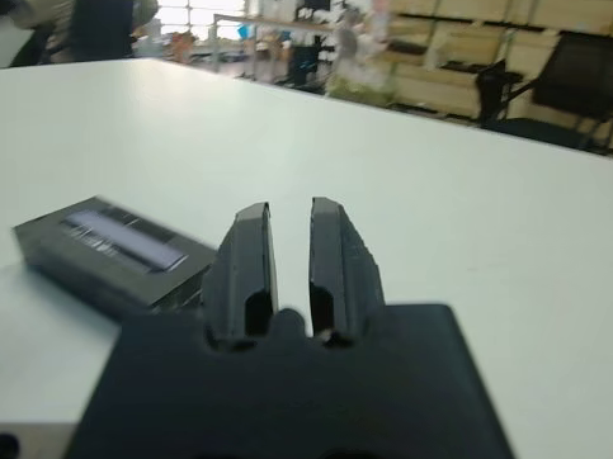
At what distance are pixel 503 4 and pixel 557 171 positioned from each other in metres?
2.52

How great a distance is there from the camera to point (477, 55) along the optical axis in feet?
8.30

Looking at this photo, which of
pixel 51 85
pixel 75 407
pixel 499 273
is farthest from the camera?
pixel 51 85

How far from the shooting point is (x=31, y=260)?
213 millimetres

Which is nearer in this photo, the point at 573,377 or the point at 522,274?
the point at 573,377

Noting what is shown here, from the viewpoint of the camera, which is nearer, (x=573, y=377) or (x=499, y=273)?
(x=573, y=377)

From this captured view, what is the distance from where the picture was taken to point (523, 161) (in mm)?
489

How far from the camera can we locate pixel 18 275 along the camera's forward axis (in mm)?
214

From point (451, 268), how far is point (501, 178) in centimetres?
22.1

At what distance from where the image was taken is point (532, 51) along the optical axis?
2.35 meters

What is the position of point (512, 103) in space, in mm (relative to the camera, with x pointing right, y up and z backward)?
(1284, 789, -2370)

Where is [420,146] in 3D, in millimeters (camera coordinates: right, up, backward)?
(153, 111, -506)

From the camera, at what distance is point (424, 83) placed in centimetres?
264.6

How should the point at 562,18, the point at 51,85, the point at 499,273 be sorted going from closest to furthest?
1. the point at 499,273
2. the point at 51,85
3. the point at 562,18

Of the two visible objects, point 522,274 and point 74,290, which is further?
point 522,274

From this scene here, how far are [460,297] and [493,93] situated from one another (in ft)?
7.16

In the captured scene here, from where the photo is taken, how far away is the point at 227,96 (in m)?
0.65

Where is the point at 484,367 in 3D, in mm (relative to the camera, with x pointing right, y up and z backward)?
(91, -70, -195)

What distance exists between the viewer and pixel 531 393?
184mm

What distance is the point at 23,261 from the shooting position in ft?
0.72

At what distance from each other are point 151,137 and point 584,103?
7.947 feet

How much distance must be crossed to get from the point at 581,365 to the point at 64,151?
45.7 cm

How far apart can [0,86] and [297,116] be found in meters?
0.46
